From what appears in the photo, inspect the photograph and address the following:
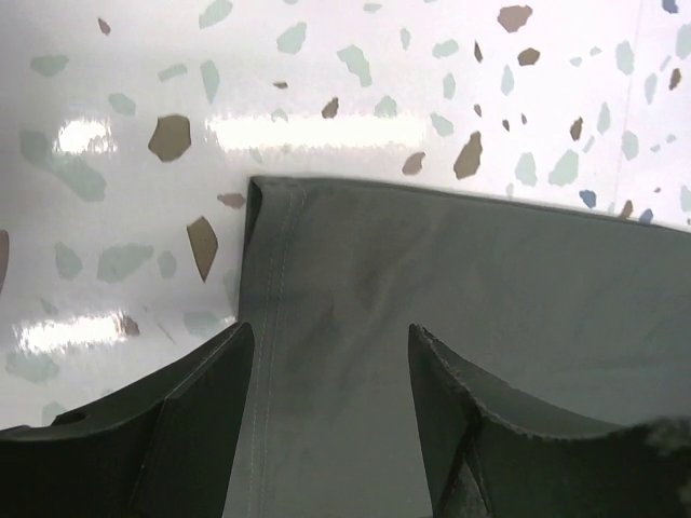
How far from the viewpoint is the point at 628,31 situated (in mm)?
233

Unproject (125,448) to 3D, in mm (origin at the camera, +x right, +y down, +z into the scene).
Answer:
(-35, 28, 63)

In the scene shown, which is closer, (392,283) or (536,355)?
(392,283)

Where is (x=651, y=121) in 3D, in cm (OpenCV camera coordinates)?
(18.4, -8.7, 25.6)

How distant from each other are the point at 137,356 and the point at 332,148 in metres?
0.12

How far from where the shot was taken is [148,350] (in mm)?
178

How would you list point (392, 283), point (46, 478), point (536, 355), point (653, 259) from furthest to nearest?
point (653, 259) > point (536, 355) > point (392, 283) > point (46, 478)

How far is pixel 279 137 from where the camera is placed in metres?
0.18

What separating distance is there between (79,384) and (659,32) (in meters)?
0.35

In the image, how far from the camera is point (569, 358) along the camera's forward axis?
0.911 ft

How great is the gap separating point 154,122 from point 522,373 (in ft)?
0.80

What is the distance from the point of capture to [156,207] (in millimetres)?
167

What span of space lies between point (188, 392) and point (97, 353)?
10.9 centimetres

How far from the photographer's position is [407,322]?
0.732ft

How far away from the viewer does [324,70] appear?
178 mm

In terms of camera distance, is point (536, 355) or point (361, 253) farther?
point (536, 355)

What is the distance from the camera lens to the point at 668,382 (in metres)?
0.33

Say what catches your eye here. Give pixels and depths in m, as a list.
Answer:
- grey cloth [485,281]: 0.236 m
